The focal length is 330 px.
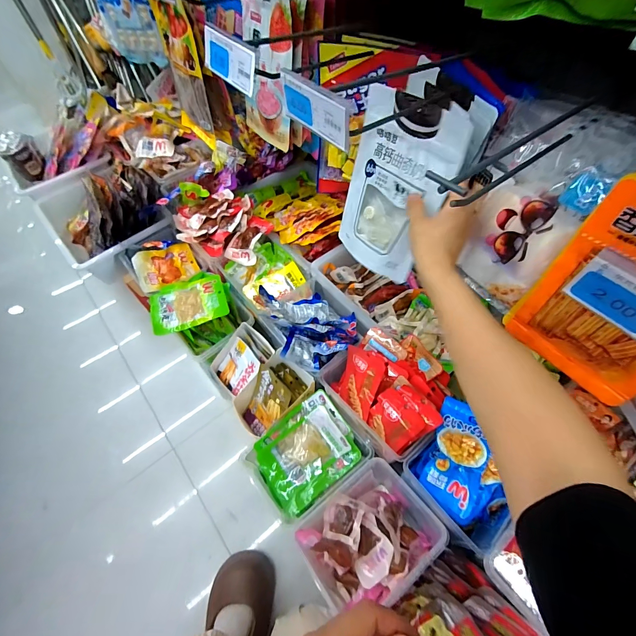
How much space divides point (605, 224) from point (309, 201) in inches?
25.68

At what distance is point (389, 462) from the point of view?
56.6 cm

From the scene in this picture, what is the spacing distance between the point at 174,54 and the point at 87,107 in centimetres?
62.4

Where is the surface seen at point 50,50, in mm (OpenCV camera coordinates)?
(-1060, -1058, 1297)

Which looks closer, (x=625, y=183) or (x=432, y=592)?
(x=625, y=183)

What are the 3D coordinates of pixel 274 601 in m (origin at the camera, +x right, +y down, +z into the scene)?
(-0.088, 0.570, 0.658)

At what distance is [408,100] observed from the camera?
1.317ft

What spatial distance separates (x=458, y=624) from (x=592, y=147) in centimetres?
62.5

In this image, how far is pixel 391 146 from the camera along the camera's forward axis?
449 millimetres

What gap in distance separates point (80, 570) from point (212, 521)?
0.899ft

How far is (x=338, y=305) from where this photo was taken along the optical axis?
0.705 meters

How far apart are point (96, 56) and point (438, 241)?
5.114 feet

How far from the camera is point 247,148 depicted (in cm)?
107.1

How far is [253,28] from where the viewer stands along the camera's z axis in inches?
21.50

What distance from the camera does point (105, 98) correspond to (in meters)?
1.037

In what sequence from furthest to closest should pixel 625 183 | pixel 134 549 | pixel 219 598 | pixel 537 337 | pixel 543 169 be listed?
pixel 134 549
pixel 219 598
pixel 537 337
pixel 543 169
pixel 625 183

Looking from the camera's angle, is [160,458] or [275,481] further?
[160,458]

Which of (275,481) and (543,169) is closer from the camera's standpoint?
(543,169)

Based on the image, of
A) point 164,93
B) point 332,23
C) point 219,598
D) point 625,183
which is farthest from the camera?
point 164,93

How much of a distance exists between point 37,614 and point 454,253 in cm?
98.1

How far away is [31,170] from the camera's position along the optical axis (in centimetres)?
104.6

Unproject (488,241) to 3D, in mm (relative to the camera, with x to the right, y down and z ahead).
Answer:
(241, -109, 464)

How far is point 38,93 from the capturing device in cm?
141.3
